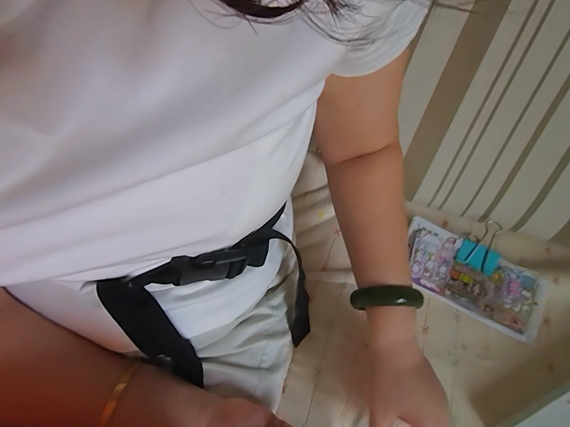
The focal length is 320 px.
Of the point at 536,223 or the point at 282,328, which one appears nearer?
the point at 282,328

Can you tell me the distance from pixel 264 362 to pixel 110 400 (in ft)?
0.49

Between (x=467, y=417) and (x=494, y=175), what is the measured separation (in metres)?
0.30

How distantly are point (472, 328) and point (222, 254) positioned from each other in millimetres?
354

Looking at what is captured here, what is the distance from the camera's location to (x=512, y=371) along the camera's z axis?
38.4 cm

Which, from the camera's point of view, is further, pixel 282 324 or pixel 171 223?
pixel 282 324

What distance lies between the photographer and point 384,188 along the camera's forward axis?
32.1cm

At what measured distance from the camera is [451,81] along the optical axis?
14.77 inches

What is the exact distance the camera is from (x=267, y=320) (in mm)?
360

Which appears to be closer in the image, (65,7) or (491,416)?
(65,7)

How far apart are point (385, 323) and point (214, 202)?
211 millimetres

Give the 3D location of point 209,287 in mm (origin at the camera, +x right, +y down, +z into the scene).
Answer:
(-66, 65, 284)

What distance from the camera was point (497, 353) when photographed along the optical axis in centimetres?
39.5

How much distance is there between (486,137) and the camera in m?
0.40

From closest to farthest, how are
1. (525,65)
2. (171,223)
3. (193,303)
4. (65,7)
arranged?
(65,7) < (171,223) < (193,303) < (525,65)

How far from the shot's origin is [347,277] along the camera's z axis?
1.482 feet

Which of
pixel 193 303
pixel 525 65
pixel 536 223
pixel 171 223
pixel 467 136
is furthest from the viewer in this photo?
pixel 536 223

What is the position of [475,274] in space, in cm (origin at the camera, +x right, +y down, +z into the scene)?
(26.0, 8.3, 43.4)

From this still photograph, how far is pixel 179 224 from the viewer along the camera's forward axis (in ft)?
0.64

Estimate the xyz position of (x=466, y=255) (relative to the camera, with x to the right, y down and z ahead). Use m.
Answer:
(0.250, 0.058, 0.437)

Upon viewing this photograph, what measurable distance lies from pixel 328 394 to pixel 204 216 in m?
0.29

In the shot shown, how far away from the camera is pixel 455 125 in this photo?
1.369ft

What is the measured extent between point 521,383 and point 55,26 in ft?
1.71
